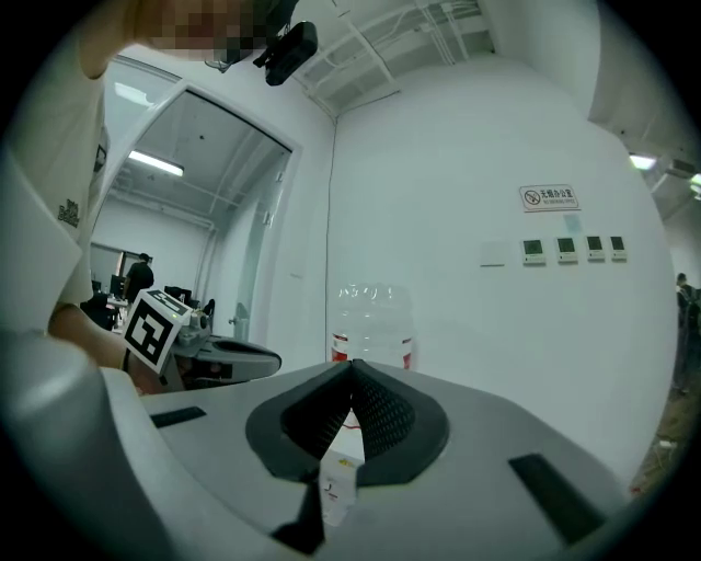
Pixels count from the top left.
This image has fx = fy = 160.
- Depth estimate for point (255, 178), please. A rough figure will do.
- 91 in.
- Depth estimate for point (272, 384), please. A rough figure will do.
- 3 in.
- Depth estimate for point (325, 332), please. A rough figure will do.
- 33 in.
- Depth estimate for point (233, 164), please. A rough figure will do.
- 80 in.
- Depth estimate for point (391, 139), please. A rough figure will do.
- 32 in.
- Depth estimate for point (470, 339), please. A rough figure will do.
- 19 in.
